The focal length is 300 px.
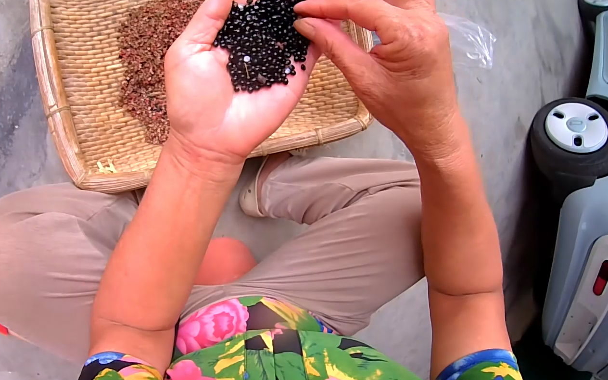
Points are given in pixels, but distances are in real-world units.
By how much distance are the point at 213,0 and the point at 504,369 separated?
33.9 centimetres

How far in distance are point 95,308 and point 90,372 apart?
0.225ft

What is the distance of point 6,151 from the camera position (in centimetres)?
39.2

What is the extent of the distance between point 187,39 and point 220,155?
7.5 cm

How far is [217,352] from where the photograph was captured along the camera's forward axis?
0.226 m

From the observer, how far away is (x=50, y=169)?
0.442m

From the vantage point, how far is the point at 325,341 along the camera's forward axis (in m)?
0.249

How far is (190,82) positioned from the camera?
0.146m

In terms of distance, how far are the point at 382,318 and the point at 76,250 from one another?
100.7cm

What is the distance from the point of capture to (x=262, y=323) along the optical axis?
1.029 ft

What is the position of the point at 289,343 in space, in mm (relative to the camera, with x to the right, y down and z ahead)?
(-9, 135, 237)

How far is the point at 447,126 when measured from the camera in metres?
0.158

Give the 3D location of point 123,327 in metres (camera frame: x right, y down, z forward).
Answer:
(-0.155, 0.121, 0.205)

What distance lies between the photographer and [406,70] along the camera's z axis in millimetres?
136

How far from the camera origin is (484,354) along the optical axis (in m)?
0.191

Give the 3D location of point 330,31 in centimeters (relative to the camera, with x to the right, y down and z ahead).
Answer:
(1.8, -9.0, 15.2)
